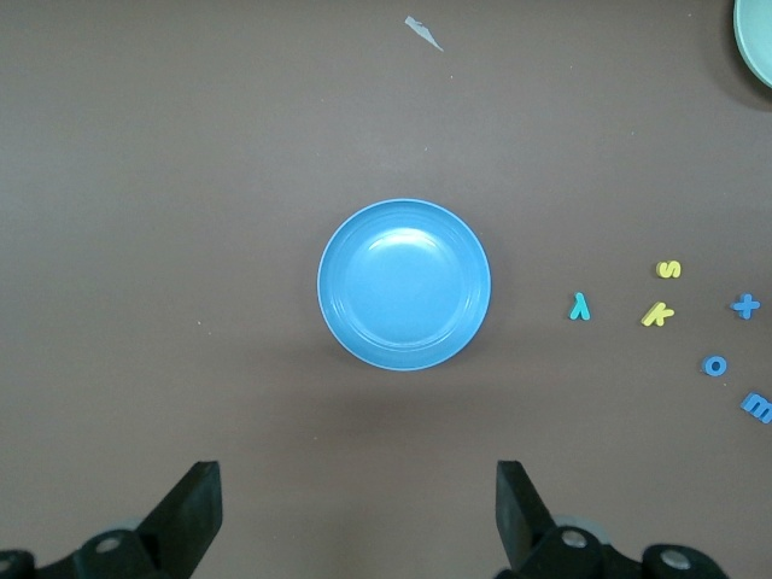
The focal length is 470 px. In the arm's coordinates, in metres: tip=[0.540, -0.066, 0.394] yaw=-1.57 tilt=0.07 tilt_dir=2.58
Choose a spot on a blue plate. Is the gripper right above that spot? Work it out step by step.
Blue plate: pixel (404, 286)
Spot straight below the gripper: (394, 297)
Error right in the picture: about 0.012 m
Error up in the picture: about 0.012 m
Picture right, in the arm's axes = (cos(yaw), sin(yaw)) = (cos(-1.57), sin(-1.57)) = (0.001, -1.000)
Picture up, in the arm's axes = (-sin(yaw), cos(yaw)) = (1.000, 0.001)
Move = error right * picture right + error up * picture up = 0.012 * (0.001, -1.000) + 0.012 * (1.000, 0.001) = (0.012, -0.012) m
New position = tip + move = (0.540, -0.066) + (0.012, -0.012) = (0.552, -0.078) m
Distance to move = sqrt(0.012^2 + (-0.012)^2) = 0.017 m
Lined up (within 0.02 m)? 0.017 < 0.02, so yes
